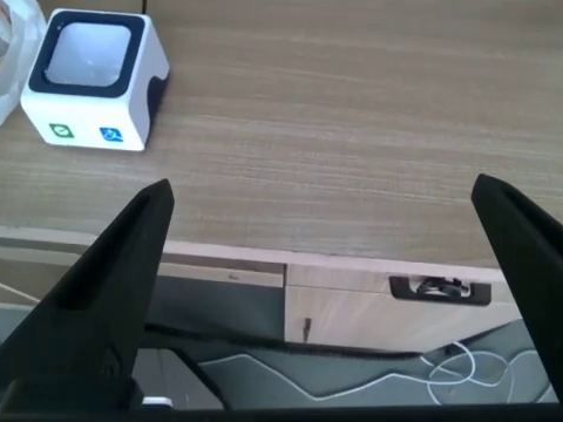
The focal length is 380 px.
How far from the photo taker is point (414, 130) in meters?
0.392

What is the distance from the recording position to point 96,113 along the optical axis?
0.323 m

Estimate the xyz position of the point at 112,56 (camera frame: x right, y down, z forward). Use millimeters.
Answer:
(-151, -138, 342)

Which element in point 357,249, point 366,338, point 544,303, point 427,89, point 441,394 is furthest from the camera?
point 441,394

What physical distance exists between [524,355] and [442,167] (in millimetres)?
912

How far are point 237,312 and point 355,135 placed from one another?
2.300 ft

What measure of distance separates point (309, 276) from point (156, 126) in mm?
228

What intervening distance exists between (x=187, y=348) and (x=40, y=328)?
98.8 cm

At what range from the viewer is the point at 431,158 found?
377mm

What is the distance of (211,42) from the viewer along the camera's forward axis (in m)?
0.437

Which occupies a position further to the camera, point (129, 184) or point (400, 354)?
point (400, 354)

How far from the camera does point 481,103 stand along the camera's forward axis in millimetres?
410

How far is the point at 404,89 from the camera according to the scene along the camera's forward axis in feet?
1.365

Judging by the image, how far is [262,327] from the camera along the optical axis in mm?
962

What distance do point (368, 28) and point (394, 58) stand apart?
0.054 m

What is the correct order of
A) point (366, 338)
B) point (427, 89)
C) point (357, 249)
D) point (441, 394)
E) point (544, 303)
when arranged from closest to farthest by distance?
point (544, 303), point (357, 249), point (427, 89), point (366, 338), point (441, 394)

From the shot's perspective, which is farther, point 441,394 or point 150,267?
point 441,394

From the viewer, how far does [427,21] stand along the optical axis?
468mm

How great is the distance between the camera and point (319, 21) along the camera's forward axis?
0.461 meters

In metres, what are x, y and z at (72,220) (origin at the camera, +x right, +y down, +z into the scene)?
(-0.180, 0.008, 0.332)

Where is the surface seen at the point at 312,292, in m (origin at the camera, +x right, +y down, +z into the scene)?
(0.040, 0.105, 0.492)

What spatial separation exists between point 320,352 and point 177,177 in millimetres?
766

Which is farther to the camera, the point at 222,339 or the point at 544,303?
the point at 222,339
